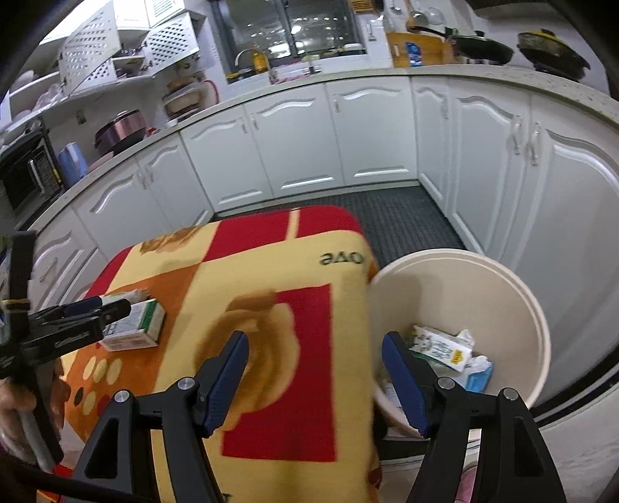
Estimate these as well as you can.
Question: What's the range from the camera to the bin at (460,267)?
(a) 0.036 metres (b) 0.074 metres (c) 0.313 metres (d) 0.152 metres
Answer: c

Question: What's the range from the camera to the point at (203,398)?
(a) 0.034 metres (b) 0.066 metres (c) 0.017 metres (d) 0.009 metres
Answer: b

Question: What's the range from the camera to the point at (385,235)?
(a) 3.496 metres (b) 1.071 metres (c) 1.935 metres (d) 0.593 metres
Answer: b

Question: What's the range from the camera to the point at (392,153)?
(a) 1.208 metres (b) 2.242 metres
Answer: a

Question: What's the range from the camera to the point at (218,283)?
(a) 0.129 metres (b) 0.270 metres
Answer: b

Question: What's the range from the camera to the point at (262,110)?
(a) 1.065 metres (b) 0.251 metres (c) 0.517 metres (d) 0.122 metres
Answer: a

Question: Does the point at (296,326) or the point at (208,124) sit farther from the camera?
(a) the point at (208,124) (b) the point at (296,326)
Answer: a

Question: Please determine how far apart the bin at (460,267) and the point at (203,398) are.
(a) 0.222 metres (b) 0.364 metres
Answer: b

